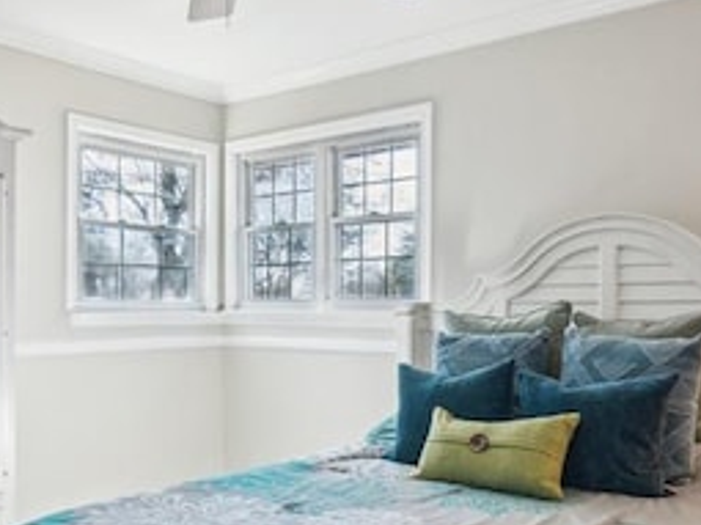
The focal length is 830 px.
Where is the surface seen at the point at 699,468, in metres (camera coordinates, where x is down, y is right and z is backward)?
(0.64, 1.07, -2.57)

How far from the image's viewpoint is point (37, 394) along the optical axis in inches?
156

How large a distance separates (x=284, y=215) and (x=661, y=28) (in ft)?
7.10

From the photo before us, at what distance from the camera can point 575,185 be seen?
375 centimetres

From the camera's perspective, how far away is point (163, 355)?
4.63 metres

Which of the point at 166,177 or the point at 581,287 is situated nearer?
the point at 581,287

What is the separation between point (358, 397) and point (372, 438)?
3.94ft

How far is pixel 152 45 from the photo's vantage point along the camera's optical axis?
4.27m

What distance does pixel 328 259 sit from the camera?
4.59 m

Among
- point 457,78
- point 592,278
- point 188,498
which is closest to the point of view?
point 188,498

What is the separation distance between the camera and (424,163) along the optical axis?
13.8ft

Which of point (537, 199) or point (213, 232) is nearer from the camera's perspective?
point (537, 199)

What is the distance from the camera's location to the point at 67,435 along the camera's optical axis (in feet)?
13.4

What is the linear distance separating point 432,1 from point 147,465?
2.77 m

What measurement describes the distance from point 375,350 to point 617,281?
1329 mm

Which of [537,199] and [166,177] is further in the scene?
[166,177]

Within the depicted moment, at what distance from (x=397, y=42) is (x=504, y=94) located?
0.64 m

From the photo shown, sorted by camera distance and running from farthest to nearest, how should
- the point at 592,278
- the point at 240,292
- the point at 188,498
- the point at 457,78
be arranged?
1. the point at 240,292
2. the point at 457,78
3. the point at 592,278
4. the point at 188,498

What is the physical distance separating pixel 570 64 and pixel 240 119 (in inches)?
80.4

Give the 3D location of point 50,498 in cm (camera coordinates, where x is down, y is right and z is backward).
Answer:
(120, -153, -399)

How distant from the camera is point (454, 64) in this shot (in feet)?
13.7

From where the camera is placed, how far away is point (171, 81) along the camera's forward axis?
4772mm

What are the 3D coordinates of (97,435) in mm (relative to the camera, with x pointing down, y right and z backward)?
(921, -1351, -4234)
